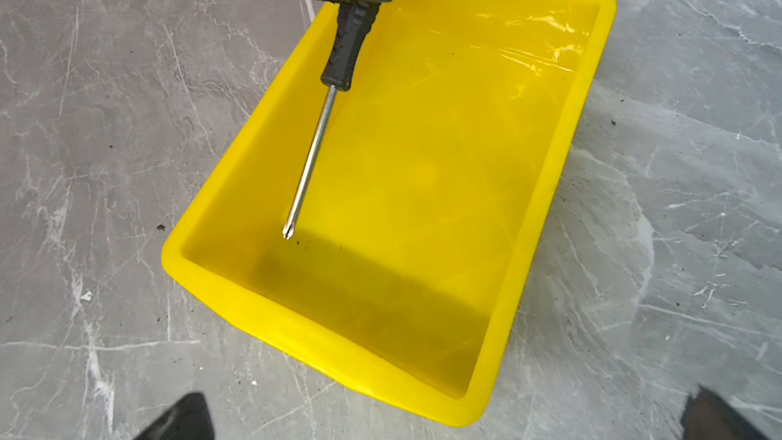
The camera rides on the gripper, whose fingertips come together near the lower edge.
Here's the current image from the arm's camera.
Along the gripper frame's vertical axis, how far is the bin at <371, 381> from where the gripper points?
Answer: It's 9.0 cm down in the gripper's frame.
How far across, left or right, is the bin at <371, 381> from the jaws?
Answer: Should be 3.6 cm to the left.
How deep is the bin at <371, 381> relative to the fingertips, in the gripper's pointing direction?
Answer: 8.3 cm forward.
